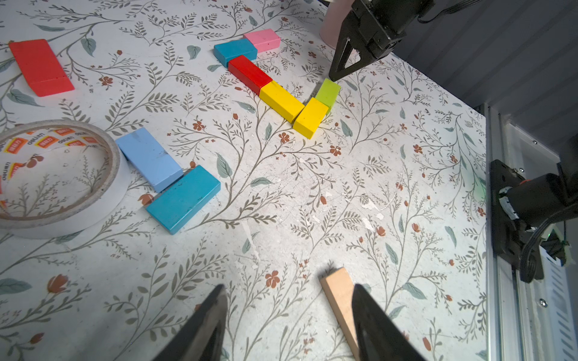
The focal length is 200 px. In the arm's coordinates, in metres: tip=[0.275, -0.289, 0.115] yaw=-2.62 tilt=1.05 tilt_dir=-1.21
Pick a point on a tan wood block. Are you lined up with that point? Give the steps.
Tan wood block: pixel (339, 294)
Where the gripper would land, going straight down: (258, 303)
Gap right in the image ~ 0.073 m
Gap up in the image ~ 0.008 m
Image right, in the arm's axes = (cos(yaw), sin(yaw)) = (cos(-2.62), sin(-2.62)) = (-0.867, -0.498)
Image up, in the arm's axes = (-sin(yaw), cos(yaw)) = (0.498, -0.867)
Move = gap right * image right + gap up * image up = 0.073 * (-0.867, -0.498) + 0.008 * (0.498, -0.867) = (-0.059, -0.043) m
Goal = tip + move = (0.275, -0.289) + (-0.059, -0.043) = (0.216, -0.332) m
Length of the move = sqrt((-0.059)**2 + (-0.043)**2) = 0.073 m
Lined up (within 0.02 m)? 0.073 >= 0.02, so no
